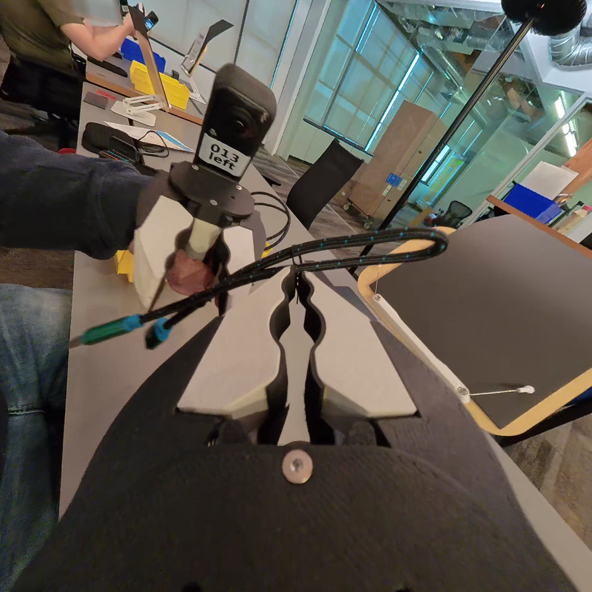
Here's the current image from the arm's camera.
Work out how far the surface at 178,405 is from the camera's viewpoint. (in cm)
6.5cm.

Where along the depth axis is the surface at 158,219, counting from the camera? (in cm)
17.3cm.

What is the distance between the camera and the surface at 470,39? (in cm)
368.0cm.

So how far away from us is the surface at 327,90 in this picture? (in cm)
483.5cm.

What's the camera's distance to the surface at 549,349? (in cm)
36.7cm.

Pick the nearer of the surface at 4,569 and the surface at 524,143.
The surface at 4,569.

